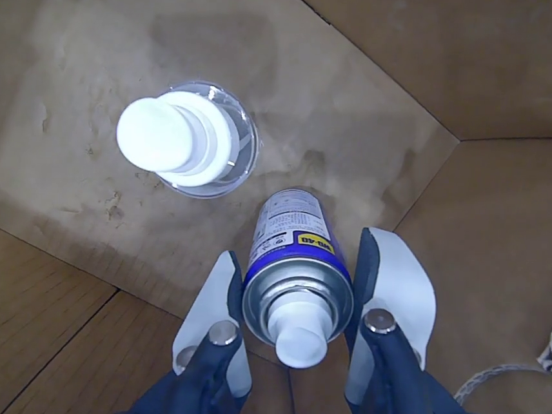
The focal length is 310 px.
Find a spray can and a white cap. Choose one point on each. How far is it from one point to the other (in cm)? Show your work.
Spray can: at (298, 297), depth ≈ 9.7 cm
White cap: at (301, 325), depth ≈ 8.8 cm
Difference in the image plane ≈ 0.6 cm
Depth difference = 9.7 − 8.8 = 0.9 cm
Distance = √(difference in the image plane² + depth difference²) = √(0.6² + 0.9²) = 1.1 cm
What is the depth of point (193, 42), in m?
0.18
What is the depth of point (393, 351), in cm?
7.9
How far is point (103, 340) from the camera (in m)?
0.18
